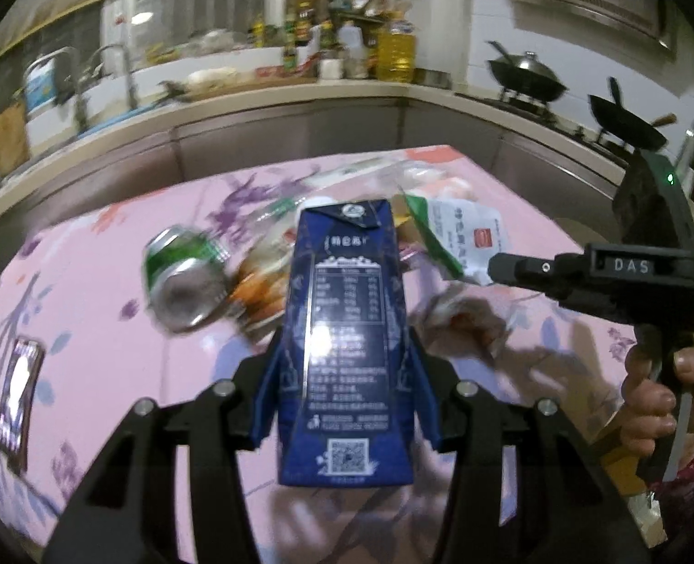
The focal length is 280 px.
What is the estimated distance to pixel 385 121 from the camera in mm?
848

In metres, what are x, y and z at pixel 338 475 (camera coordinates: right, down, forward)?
(-0.002, 0.056, 0.068)

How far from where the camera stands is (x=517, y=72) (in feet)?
1.85

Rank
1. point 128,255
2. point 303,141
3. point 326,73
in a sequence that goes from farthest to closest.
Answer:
point 326,73
point 303,141
point 128,255

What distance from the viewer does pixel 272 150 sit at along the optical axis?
67.3 cm

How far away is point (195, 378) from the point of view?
19.6cm

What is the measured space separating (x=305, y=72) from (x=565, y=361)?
3.978ft

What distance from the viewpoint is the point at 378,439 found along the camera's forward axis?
0.239ft

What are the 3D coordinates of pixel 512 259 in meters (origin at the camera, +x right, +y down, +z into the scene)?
(0.104, -0.013, 0.155)

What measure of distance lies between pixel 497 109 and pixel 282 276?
31.08 inches

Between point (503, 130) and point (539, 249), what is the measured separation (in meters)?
0.50

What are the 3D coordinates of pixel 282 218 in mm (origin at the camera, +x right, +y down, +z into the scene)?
(-62, -61, 261)

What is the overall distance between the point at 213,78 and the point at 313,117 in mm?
410

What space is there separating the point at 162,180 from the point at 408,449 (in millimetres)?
696

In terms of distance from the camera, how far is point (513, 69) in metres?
0.56

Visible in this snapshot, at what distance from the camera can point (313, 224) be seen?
104 millimetres

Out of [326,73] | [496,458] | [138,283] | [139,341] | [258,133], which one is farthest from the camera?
[326,73]

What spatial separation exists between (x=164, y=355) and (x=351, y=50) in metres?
1.21

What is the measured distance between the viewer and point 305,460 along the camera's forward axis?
0.228ft

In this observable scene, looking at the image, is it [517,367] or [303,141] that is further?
[303,141]

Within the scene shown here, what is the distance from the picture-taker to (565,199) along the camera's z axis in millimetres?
552

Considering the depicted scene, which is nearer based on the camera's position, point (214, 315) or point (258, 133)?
point (214, 315)

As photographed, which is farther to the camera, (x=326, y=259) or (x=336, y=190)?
(x=336, y=190)
